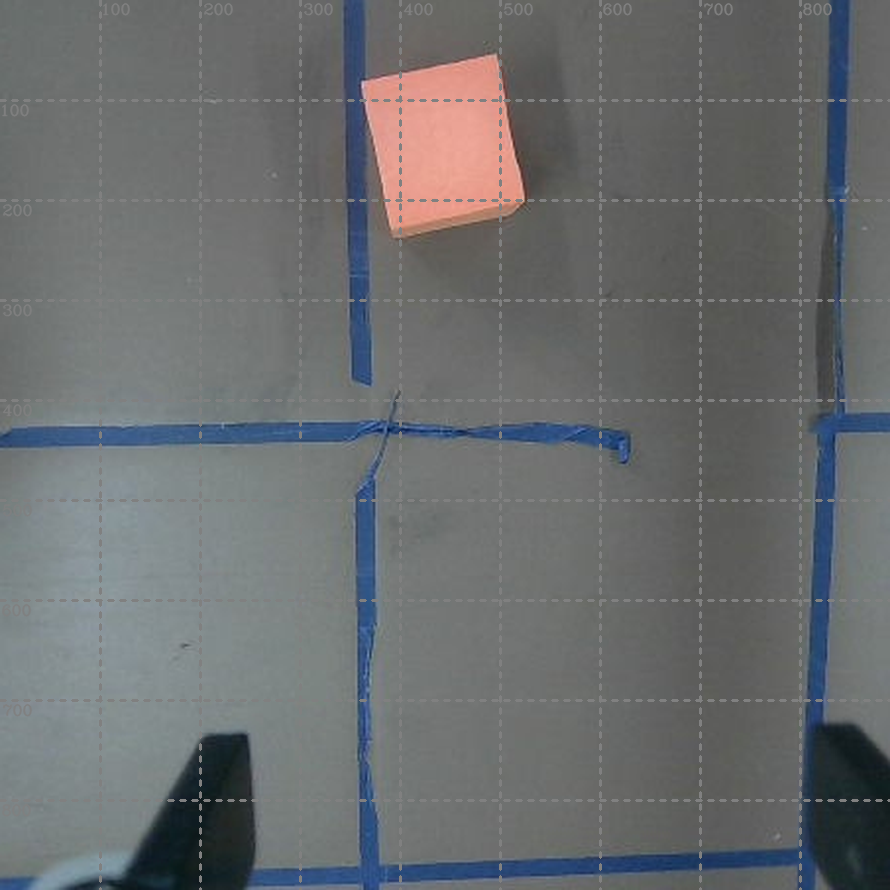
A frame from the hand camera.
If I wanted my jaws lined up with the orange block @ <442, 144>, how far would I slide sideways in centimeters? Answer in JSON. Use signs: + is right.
{"right_cm": -2.0}

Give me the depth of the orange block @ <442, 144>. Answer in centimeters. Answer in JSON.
{"result_cm": 39.0}

